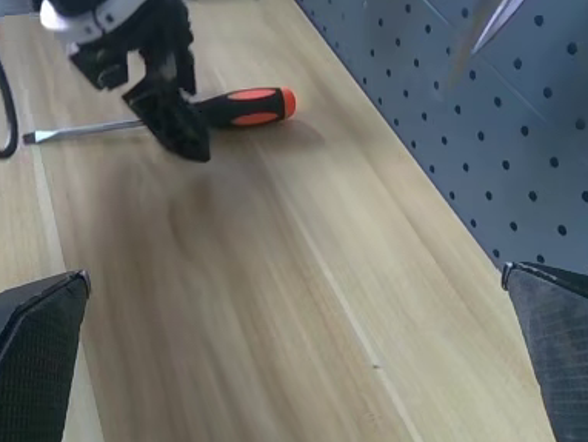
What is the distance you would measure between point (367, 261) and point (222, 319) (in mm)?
97

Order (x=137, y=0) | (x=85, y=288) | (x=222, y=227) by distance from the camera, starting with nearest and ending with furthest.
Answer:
(x=85, y=288) → (x=137, y=0) → (x=222, y=227)

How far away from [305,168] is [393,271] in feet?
0.322

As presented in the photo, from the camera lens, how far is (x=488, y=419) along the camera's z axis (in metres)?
0.309

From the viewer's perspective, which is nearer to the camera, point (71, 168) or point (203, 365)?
point (203, 365)

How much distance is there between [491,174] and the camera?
1.200 ft

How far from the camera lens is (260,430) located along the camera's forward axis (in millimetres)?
289

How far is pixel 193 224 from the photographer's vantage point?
37.1cm

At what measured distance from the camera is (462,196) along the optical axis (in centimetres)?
39.5

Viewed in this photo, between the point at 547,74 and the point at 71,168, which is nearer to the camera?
the point at 547,74

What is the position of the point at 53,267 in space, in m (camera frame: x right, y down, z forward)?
(-0.137, 0.026, 0.335)

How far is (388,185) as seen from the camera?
0.414 metres

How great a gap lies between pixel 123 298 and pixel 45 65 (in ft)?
0.792

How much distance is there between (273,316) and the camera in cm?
33.3

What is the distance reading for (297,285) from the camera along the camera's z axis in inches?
13.75

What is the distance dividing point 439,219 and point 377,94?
4.72 inches

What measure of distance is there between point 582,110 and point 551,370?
0.238 metres

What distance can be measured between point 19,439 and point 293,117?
1.302ft

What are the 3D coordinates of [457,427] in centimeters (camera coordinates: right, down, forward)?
(8.1, 10.3, 30.4)

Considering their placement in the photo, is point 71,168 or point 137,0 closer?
point 137,0

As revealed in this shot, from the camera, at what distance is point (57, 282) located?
0.307 feet

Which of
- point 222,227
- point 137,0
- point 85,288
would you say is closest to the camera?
point 85,288

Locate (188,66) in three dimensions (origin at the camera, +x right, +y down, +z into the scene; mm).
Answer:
(-63, -92, 360)
